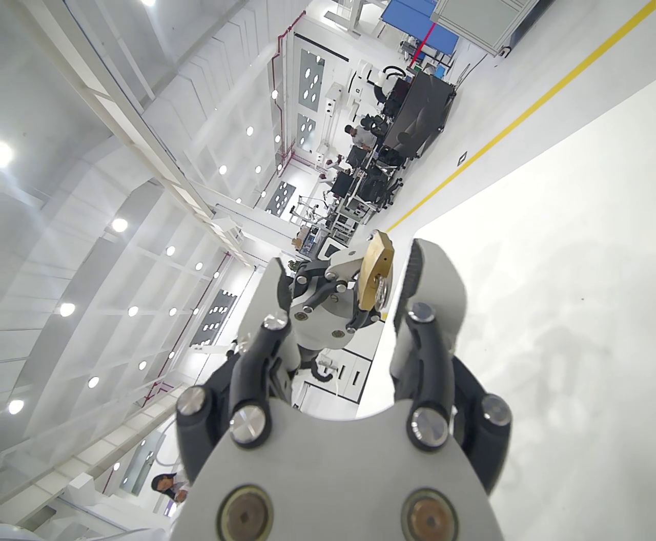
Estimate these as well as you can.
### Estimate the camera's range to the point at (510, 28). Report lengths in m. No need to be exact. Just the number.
2.1

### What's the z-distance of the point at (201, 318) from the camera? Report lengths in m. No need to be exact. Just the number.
5.9

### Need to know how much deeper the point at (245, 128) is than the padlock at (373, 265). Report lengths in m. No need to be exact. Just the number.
4.8

